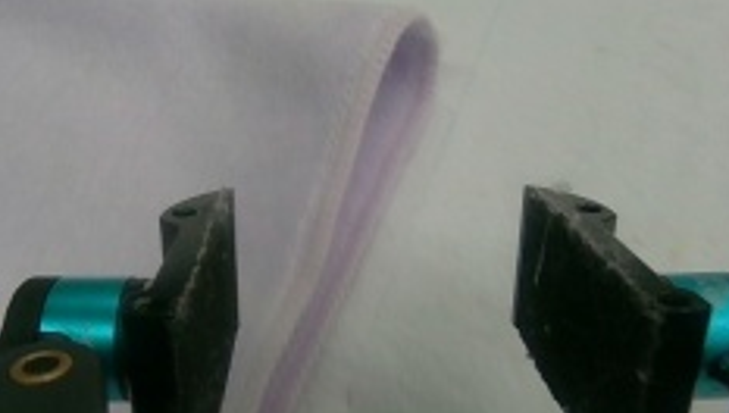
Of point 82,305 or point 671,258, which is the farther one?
point 671,258

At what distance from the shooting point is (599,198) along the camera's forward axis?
0.16 metres

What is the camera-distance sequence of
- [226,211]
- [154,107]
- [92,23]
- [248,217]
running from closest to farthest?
[226,211], [248,217], [154,107], [92,23]

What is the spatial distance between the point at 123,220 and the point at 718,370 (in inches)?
5.10

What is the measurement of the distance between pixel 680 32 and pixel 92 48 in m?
0.16

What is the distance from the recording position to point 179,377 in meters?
0.07

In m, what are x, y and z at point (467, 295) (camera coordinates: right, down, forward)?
(0.021, 0.019, 0.145)

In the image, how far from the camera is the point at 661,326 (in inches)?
2.80

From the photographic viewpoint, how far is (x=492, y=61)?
183mm

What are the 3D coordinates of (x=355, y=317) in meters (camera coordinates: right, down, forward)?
(-0.002, 0.023, 0.144)

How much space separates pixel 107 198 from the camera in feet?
0.54

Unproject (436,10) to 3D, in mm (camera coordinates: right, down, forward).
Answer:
(20, -55, 196)

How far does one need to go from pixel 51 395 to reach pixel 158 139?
123 mm

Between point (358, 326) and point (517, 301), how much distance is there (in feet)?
0.15

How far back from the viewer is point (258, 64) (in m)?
0.19

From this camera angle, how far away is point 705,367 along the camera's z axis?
77mm

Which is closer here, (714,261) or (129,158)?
(714,261)

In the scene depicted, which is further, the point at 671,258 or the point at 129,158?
the point at 129,158

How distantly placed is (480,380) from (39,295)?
0.286 feet

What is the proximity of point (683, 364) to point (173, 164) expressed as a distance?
130 millimetres

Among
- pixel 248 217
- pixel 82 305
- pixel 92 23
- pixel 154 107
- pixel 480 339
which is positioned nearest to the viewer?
pixel 82 305

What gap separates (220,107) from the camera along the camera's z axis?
0.592 ft

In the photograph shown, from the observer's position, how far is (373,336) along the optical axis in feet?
0.46
